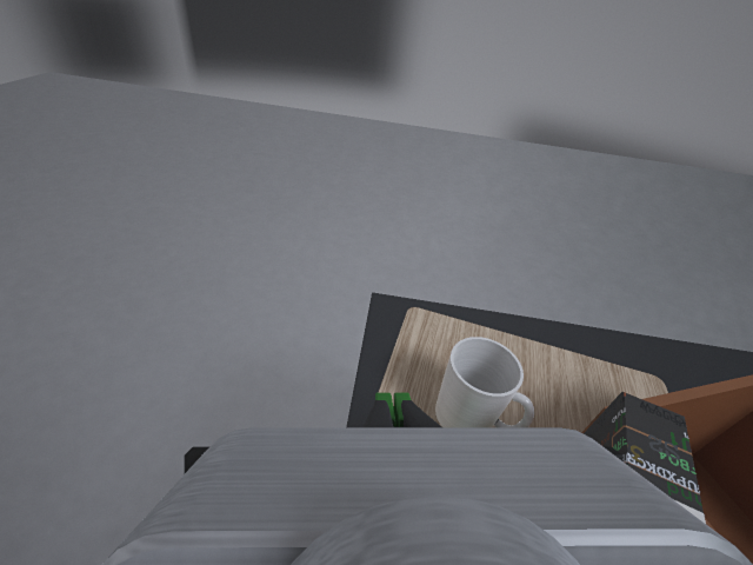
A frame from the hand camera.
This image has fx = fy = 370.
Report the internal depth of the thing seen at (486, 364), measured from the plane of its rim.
9.8cm.
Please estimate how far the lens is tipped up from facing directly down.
50°.
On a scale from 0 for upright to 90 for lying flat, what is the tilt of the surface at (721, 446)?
0°.
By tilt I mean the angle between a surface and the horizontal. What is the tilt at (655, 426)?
0°.
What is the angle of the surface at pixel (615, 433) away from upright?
0°.
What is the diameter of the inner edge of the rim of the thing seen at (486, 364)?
7.3cm.
